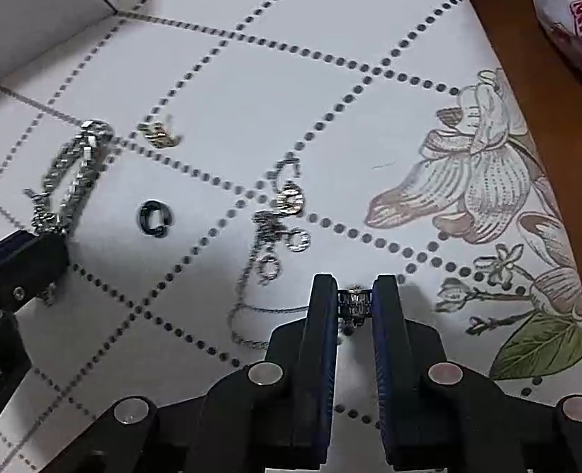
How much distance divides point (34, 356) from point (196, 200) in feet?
0.38

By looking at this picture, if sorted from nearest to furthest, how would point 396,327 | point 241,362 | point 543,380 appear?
point 396,327 → point 543,380 → point 241,362

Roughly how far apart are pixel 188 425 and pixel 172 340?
9.0cm

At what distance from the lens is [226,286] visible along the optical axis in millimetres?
154

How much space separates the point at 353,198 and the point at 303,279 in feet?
0.10

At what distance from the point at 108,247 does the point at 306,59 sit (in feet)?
0.36

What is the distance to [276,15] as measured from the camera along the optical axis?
6.32 inches

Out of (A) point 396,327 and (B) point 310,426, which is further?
(A) point 396,327

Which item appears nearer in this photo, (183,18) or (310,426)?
(310,426)

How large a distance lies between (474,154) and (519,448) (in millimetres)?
103

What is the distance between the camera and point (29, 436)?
17.7cm

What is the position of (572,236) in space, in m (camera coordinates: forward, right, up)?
(0.501, 0.375, -0.010)

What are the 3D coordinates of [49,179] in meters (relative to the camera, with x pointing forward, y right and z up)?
(0.184, -0.116, 0.023)

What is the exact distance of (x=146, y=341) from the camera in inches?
6.34

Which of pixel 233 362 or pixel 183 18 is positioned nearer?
pixel 233 362

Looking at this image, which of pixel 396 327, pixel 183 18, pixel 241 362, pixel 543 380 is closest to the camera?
pixel 396 327

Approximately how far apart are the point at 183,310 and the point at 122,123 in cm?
8.3

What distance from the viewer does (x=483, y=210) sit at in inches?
5.15

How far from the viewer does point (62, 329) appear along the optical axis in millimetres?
174

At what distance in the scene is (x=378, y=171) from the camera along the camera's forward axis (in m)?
0.14

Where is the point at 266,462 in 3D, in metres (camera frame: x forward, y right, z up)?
(0.070, -0.005, -0.040)

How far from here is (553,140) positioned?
1.705 feet

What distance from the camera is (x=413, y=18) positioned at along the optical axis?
5.67 inches
